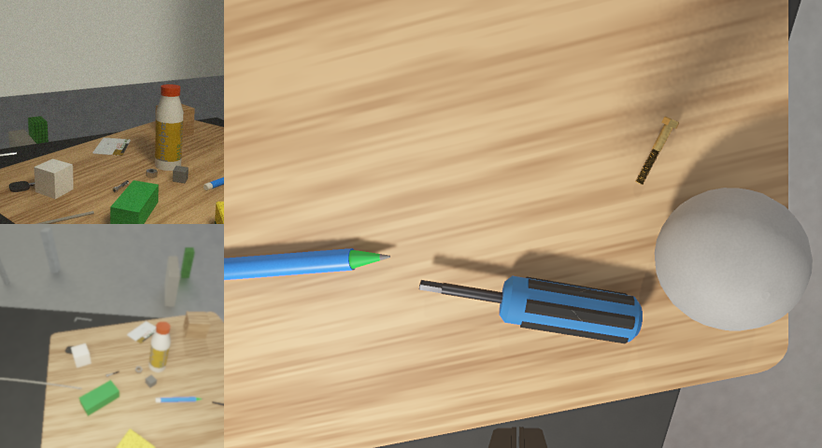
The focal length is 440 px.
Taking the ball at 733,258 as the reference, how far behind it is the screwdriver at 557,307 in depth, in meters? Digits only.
0.041
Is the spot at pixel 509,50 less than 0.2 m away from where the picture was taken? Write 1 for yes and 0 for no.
1
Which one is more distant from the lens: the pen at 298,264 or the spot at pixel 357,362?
spot at pixel 357,362
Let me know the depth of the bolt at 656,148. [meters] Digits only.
0.183
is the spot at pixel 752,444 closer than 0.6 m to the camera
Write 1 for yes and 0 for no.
0
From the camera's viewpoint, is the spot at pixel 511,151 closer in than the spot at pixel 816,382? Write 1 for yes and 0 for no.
1
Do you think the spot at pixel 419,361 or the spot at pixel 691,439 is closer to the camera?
spot at pixel 419,361
